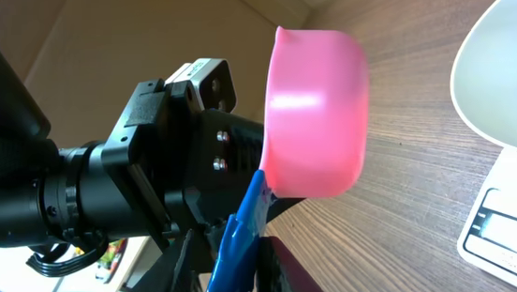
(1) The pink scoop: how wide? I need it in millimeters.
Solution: About 36 mm.
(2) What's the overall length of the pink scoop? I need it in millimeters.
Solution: Approximately 66 mm.
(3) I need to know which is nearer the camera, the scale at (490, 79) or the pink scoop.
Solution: Looks like the pink scoop.
